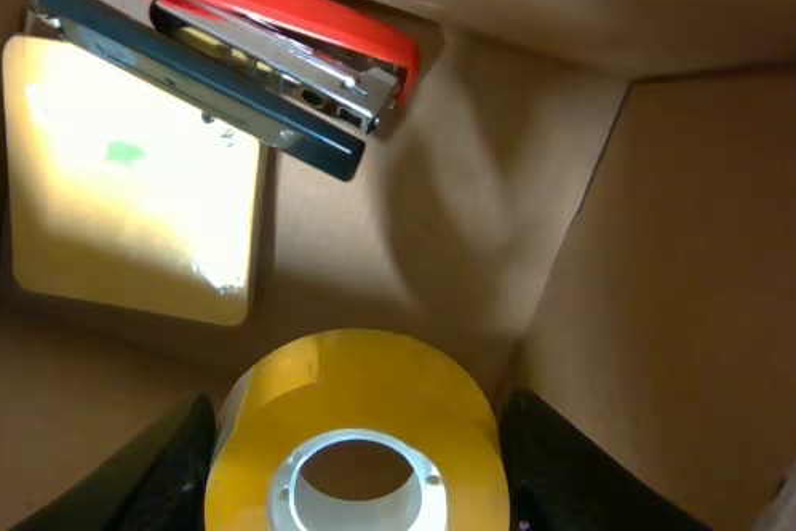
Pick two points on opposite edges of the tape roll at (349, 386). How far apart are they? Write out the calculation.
Real span: about 4.2 cm
Edge pixels: (222, 430), (496, 430)
Span in pixels = 496 - 222 = 274 px
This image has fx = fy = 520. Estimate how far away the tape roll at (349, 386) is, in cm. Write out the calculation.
Distance = focal length * real span / span in pixels = 520 * 4.2 / 274 = 8.0 cm
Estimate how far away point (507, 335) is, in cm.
17.2
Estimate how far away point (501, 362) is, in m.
0.174
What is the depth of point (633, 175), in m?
0.132
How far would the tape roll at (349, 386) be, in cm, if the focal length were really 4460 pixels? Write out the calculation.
Distance = focal length * real span / span in pixels = 4460 * 4.2 / 274 = 68.4 cm
